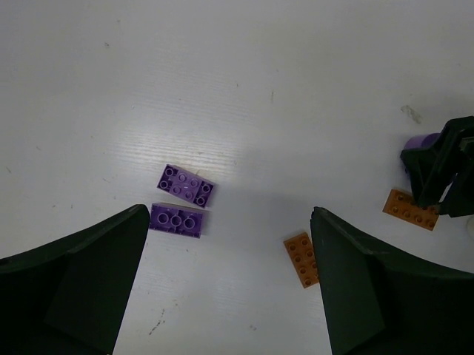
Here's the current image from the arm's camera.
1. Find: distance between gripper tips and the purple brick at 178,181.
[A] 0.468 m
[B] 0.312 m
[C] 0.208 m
C
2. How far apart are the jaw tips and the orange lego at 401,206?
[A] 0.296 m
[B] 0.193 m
A
